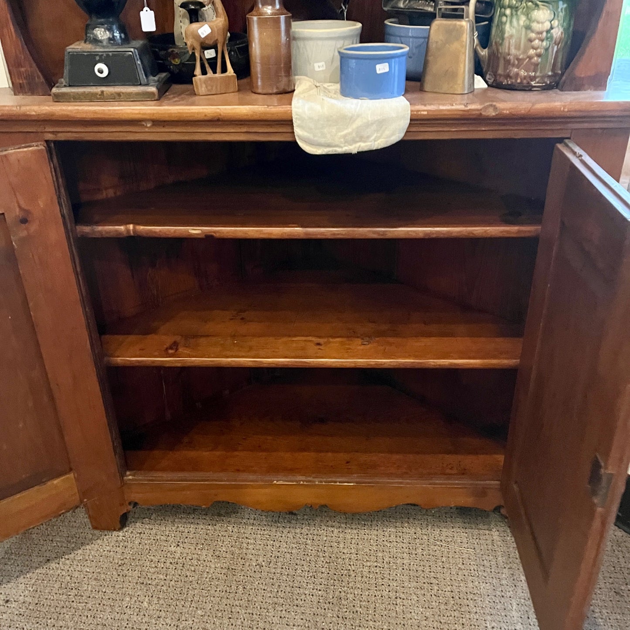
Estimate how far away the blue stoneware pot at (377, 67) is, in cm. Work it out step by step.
Edge pixels: (339, 71), (406, 71)
Real size ≈ 10.8 cm
Apparent size = 406 - 339 = 67 px
Focal length ≈ 570 px
Distance from the camera = focal length × real size / apparent size = 570 × 10.8 / 67 = 91.9 cm
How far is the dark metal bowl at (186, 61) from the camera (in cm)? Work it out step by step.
Edge pixels: (153, 57), (248, 56)
Real size ≈ 17.9 cm
Apparent size = √((248 - 153)² + (57 - 56)²) = 95 px
Distance from the camera = focal length × real size / apparent size = 570 × 17.9 / 95 = 107.4 cm
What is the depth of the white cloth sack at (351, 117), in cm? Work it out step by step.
Edge pixels: (292, 102), (408, 126)
Real size ≈ 19.1 cm
Apparent size = √((408 - 292)² + (126 - 102)²) = 118 px
Distance from the camera = focal length × real size / apparent size = 570 × 19.1 / 118 = 92.3 cm
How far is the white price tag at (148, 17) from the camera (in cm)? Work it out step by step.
Edge pixels: (145, 2), (149, 32)
Real size ≈ 5.2 cm
Apparent size = √((149 - 145)² + (32 - 2)²) = 30 px
Distance from the camera = focal length × real size / apparent size = 570 × 5.2 / 30 = 98.8 cm
